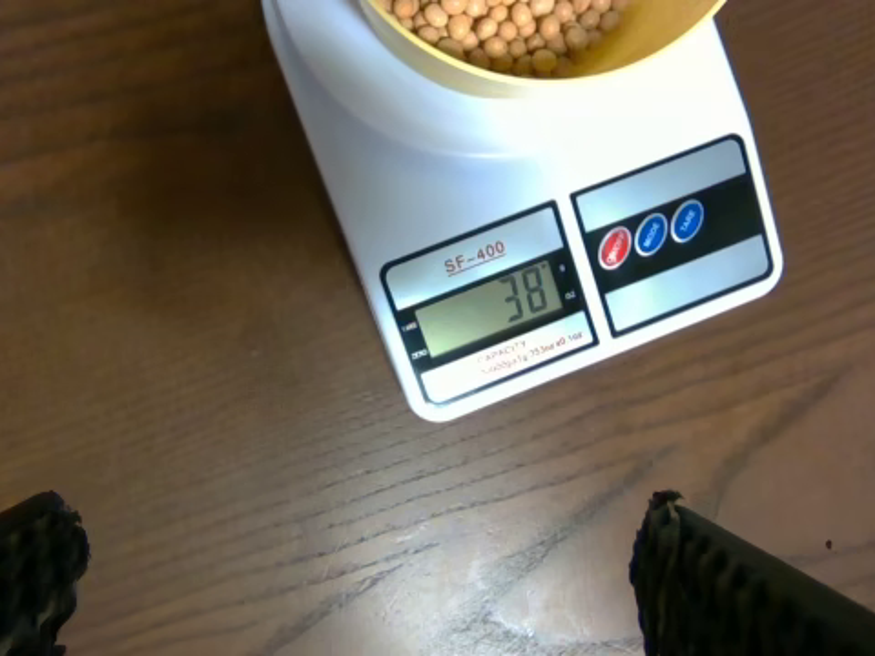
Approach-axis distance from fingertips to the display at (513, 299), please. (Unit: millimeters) 125 millimeters
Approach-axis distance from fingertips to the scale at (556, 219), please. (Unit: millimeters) 135 millimeters
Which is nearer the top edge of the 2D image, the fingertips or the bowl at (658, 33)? The bowl at (658, 33)
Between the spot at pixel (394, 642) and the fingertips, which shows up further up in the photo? The fingertips
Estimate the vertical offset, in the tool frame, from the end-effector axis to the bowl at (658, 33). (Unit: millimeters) Up by 74 millimeters
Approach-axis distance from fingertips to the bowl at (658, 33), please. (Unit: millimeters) 108 millimeters
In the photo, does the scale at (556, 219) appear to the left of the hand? No
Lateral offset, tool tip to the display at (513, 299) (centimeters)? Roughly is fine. Right by 5 centimeters
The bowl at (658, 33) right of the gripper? Yes
